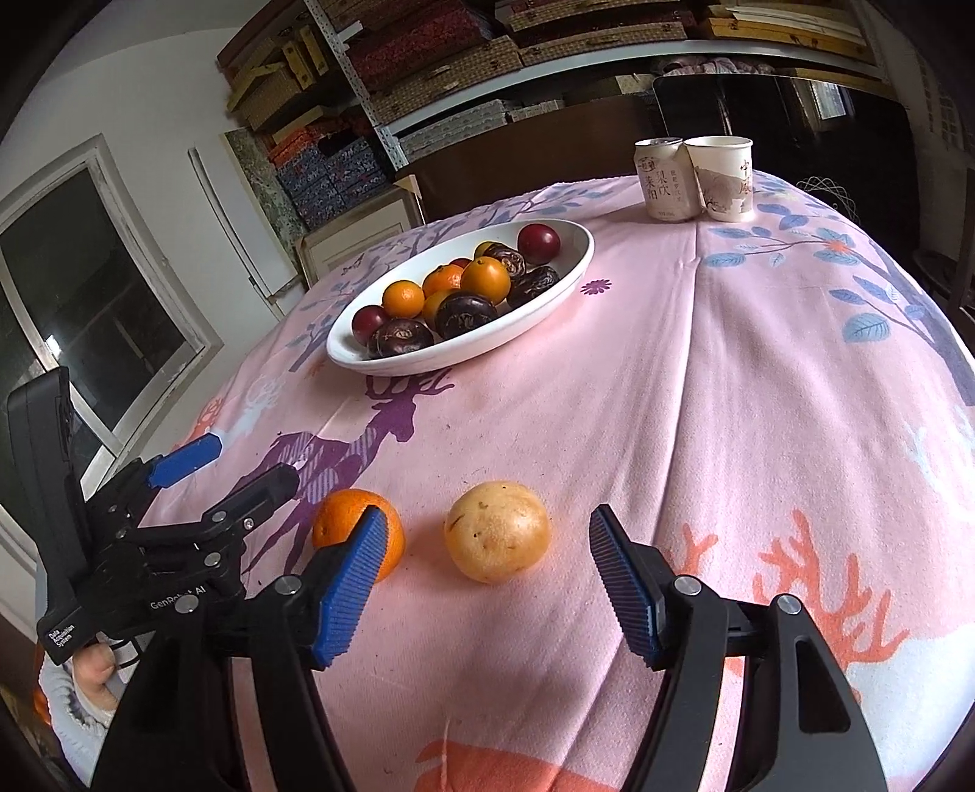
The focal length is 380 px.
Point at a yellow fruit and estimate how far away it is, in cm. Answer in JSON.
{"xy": [497, 532], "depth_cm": 13.1}
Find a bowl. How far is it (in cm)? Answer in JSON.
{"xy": [573, 278], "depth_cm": 23.8}
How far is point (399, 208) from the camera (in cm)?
117.2
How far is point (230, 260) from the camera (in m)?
1.160
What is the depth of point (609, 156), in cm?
90.4
